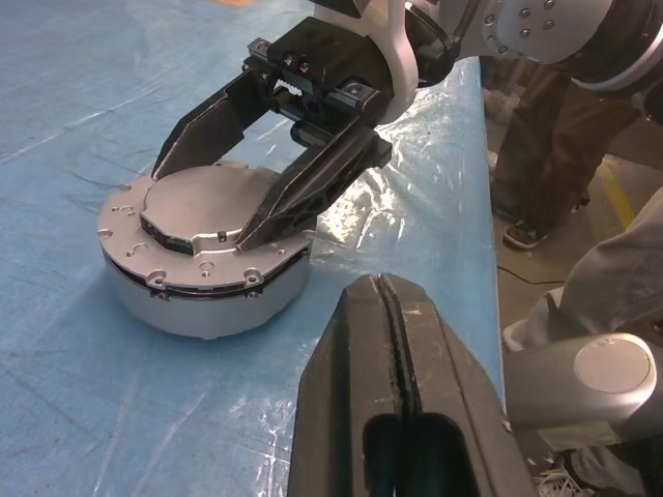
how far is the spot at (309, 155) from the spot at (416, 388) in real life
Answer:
11.9 cm.
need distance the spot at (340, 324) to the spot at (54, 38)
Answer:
46.4 cm.
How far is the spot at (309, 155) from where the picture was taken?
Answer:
16.3 cm.
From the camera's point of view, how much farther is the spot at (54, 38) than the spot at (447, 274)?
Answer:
15.5 cm.
